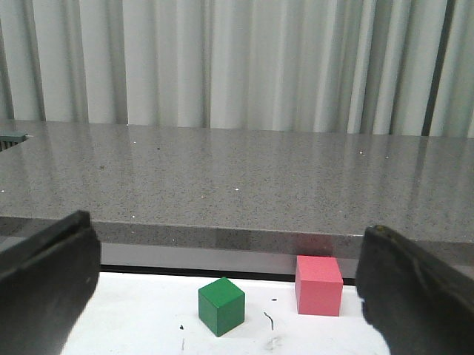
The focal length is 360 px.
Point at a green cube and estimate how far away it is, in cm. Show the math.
Position in the image: (221, 299)
Opposite edges: (209, 284), (235, 327)
Apparent size = √((235 − 209)² + (327 − 284)²) = 50 px
Real size ≈ 6.8 cm
Distance from the camera = focal length × real size ÷ apparent size = 360 × 6.8 ÷ 50 = 49.0 cm
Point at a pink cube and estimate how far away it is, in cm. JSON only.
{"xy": [318, 284], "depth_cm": 51.7}
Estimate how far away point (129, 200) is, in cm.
67.2
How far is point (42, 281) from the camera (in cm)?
7.4
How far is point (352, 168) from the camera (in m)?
0.850
